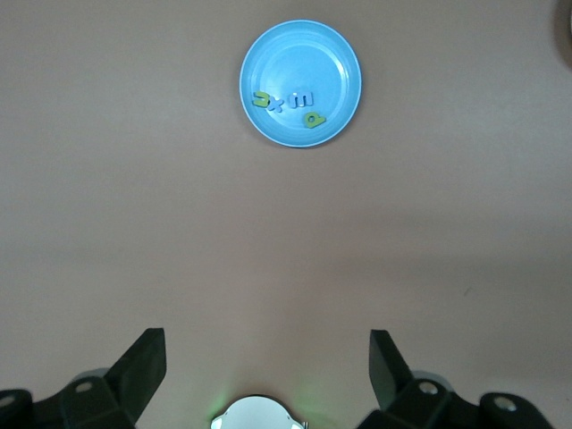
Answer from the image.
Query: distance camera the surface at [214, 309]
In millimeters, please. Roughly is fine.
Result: I'd estimate 670 mm.
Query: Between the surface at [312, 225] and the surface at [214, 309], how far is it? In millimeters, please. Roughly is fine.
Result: I'd say 250 mm.
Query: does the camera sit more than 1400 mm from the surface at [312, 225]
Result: no
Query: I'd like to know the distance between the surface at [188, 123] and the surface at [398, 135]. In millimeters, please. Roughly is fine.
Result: Roughly 367 mm in a straight line.
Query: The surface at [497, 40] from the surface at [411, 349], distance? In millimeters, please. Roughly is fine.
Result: About 568 mm.
